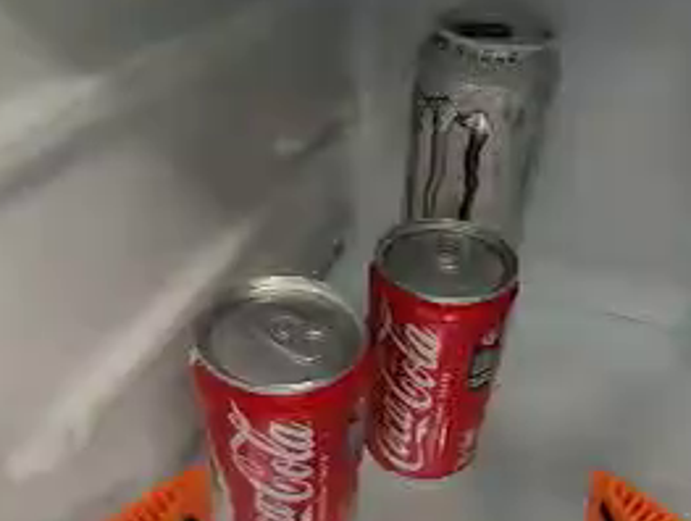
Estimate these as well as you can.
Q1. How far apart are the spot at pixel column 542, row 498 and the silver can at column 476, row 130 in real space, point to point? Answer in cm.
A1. 29.2cm

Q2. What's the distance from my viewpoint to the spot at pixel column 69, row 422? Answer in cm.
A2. 19.8cm

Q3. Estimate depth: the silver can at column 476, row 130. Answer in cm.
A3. 28.9cm

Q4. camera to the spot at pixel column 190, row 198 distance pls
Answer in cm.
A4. 25.0cm

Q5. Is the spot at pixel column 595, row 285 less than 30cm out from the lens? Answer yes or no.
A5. no

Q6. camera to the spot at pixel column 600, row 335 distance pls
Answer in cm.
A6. 40.0cm

